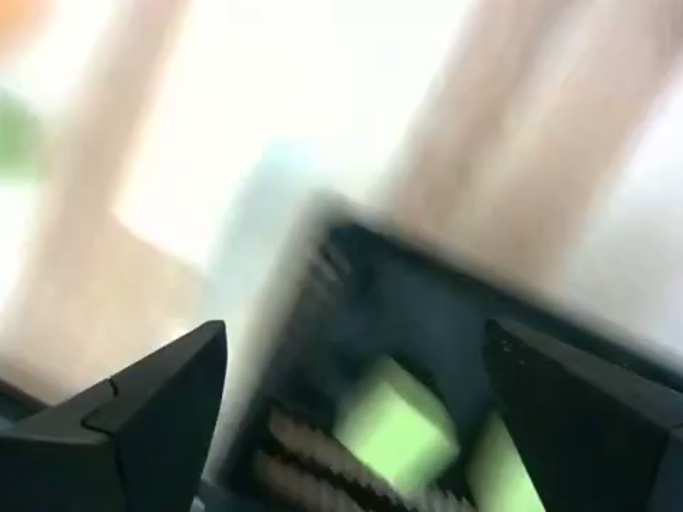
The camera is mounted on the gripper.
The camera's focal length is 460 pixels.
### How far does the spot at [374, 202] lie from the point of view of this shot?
198 millimetres.

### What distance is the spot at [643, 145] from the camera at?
186 millimetres.

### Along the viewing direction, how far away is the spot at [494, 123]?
189 millimetres.

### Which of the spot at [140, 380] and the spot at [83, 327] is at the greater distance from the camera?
The spot at [83, 327].

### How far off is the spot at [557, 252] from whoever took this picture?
196 millimetres.

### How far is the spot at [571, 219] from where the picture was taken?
193 millimetres.

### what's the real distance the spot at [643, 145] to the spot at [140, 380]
198 millimetres.

